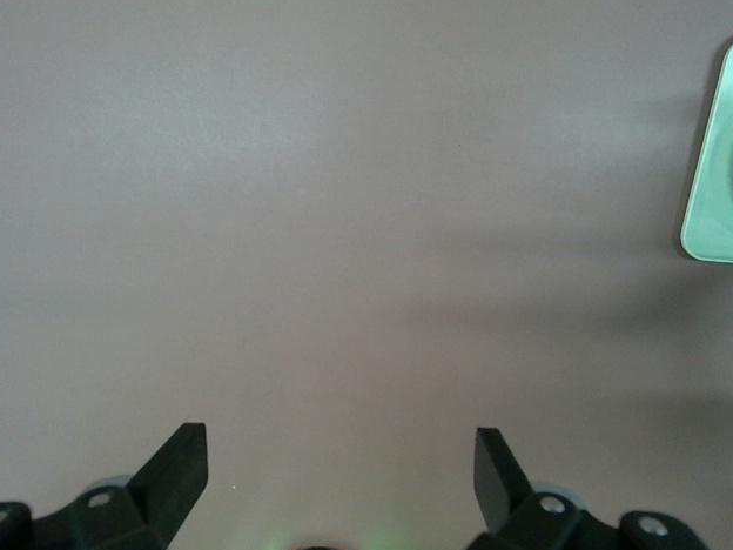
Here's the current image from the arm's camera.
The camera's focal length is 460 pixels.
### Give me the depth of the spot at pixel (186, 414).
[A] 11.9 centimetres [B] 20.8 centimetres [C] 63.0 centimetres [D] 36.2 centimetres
[C]

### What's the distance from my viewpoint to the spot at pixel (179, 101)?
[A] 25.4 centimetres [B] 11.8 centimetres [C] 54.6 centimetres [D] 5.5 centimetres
[C]

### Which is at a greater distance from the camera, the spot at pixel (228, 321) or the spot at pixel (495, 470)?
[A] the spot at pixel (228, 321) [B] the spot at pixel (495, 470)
[A]

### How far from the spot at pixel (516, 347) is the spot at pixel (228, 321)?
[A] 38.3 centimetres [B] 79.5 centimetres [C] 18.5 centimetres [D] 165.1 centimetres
[A]

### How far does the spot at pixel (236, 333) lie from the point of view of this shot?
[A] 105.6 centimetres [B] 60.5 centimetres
[B]

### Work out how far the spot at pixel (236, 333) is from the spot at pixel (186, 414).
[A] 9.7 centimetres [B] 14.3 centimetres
[B]

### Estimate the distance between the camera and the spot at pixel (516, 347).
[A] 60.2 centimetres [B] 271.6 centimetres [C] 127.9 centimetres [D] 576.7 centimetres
[A]

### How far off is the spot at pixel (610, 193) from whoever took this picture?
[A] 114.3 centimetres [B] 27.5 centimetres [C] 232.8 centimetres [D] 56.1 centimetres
[D]

